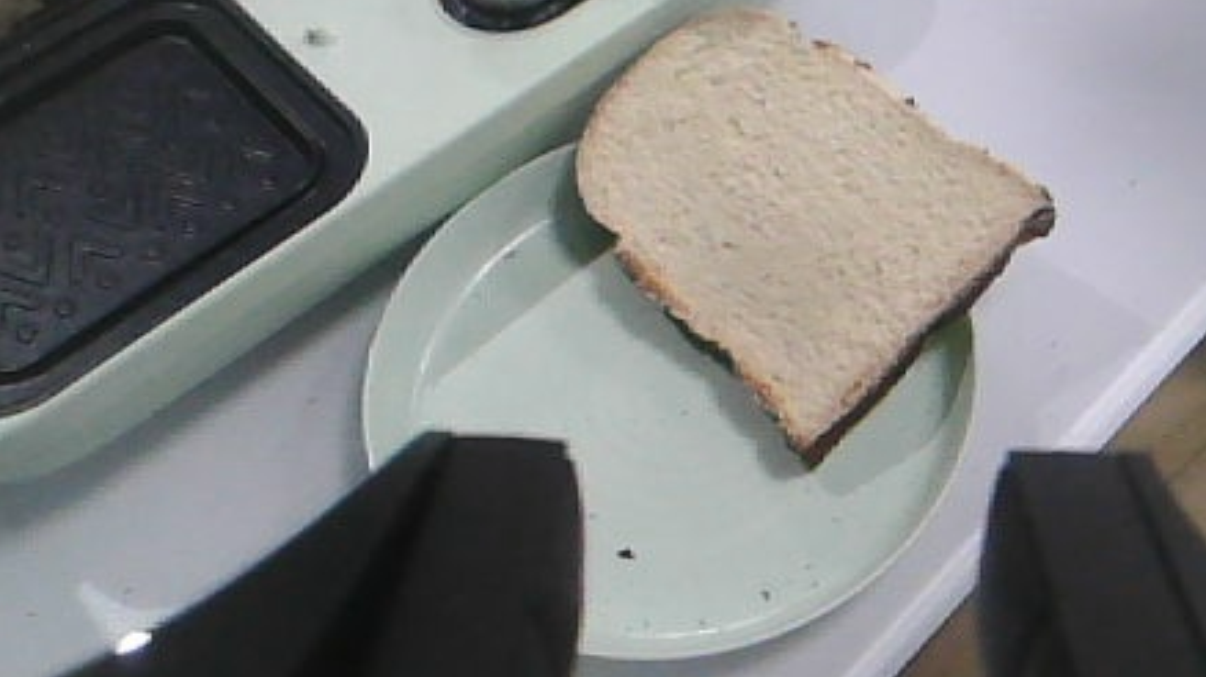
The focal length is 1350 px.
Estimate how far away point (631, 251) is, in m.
0.429
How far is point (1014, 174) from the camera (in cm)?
41.7
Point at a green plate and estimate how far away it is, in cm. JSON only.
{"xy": [516, 328], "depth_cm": 43.9}
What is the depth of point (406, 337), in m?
0.425
